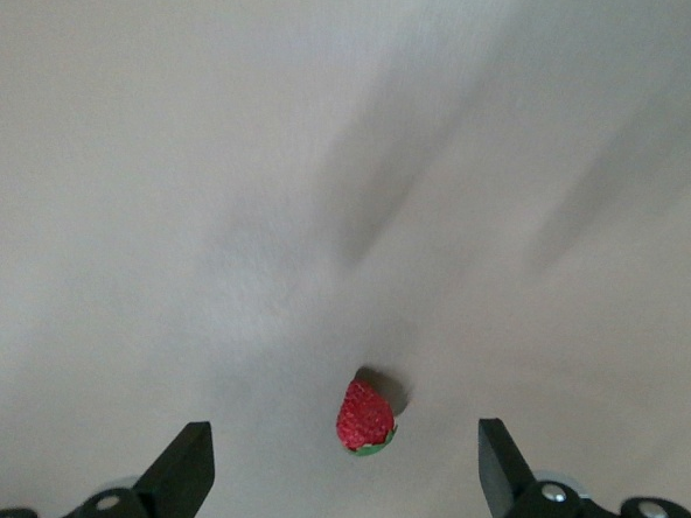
The axial distance from the jaws to the red strawberry is 0.05 m.
Going by the hand-eye camera, the hand must shift toward the red strawberry down.
